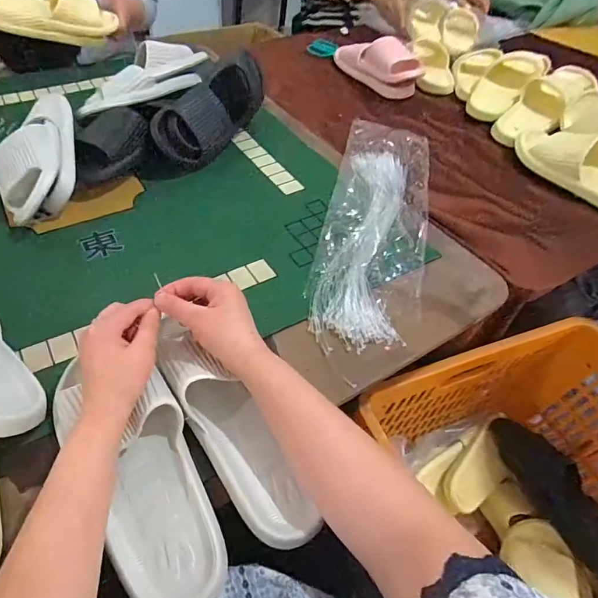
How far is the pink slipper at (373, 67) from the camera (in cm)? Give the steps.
Opposite edges: (339, 47), (414, 93)
Actual size across the view ≈ 21.0 cm
Apparent size = √((414 − 339)² + (93 − 47)²) = 88 px
Focal length ≈ 420 px
Distance = focal length × actual size ÷ apparent size = 420 × 21.0 ÷ 88 = 100.2 cm
